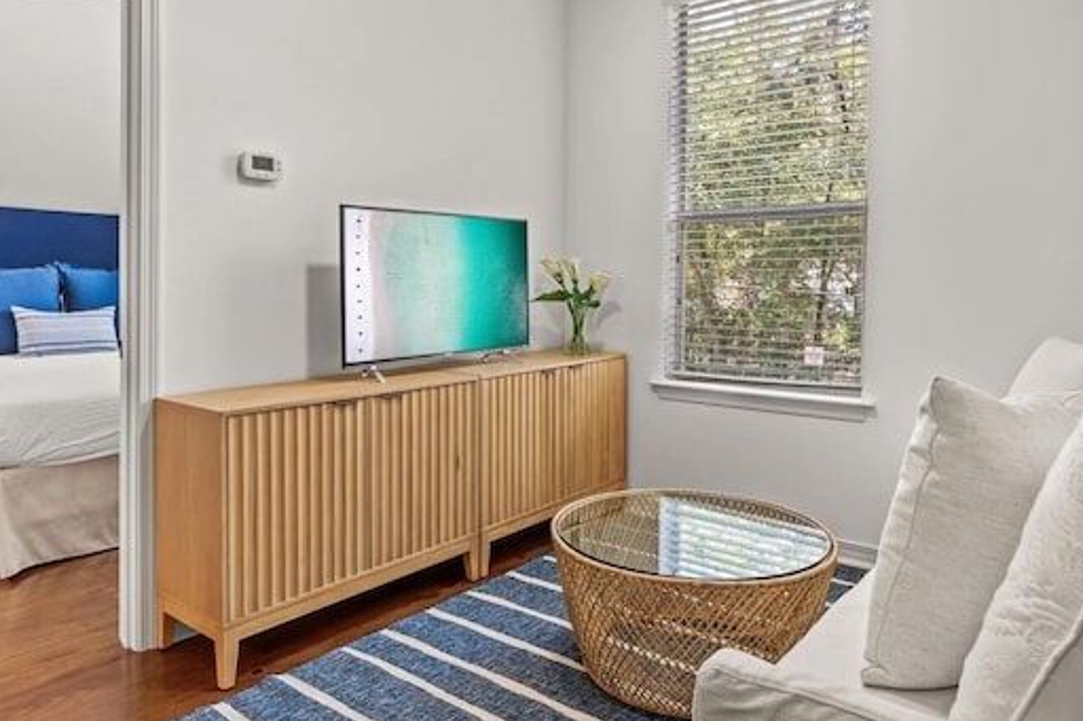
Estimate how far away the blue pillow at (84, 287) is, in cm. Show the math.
Opposite edges: (60, 287), (119, 287)
Real size: about 35.7 cm
Size in pixels = 119 - 60 = 59 px
Focal length: about 760 px
Depth = focal length * real size / size in pixels = 760 * 35.7 / 59 = 459.9 cm
